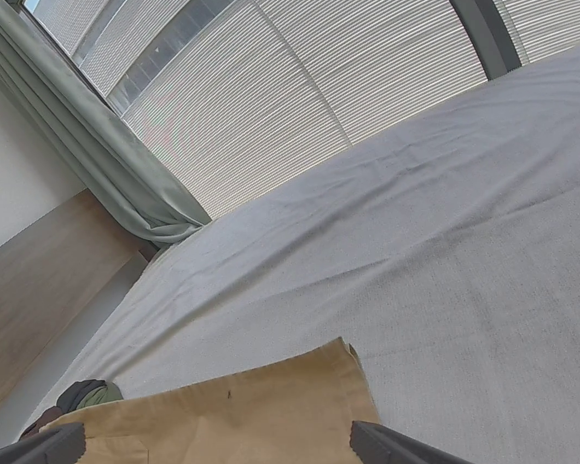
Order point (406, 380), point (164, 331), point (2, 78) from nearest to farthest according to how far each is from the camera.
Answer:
1. point (406, 380)
2. point (164, 331)
3. point (2, 78)

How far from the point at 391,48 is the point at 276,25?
1.328 ft

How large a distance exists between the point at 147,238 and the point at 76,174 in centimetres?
44.7

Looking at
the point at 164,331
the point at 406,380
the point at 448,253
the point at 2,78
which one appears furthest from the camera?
the point at 2,78

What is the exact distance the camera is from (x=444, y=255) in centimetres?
32.1

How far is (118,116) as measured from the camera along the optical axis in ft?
3.584

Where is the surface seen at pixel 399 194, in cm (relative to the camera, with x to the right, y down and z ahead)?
(19.2, -6.8, 50.4)

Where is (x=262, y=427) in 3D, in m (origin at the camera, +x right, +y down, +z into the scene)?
(-0.018, 0.184, 0.230)

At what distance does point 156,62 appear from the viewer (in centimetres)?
101.1

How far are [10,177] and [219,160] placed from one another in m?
0.906

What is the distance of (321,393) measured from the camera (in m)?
0.236

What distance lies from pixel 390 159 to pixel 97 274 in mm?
1106

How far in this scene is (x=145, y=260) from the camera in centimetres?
125.4

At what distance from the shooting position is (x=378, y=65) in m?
0.976

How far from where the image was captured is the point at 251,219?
88.5 cm

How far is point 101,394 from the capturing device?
37.4 centimetres

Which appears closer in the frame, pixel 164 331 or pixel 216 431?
pixel 216 431

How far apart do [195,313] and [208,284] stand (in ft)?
0.352

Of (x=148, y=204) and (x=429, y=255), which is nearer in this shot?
(x=429, y=255)

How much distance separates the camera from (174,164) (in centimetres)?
120.7

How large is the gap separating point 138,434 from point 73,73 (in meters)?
1.366

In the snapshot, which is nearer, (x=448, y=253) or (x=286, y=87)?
(x=448, y=253)

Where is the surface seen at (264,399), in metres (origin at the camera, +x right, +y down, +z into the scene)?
(-0.020, 0.166, 0.254)
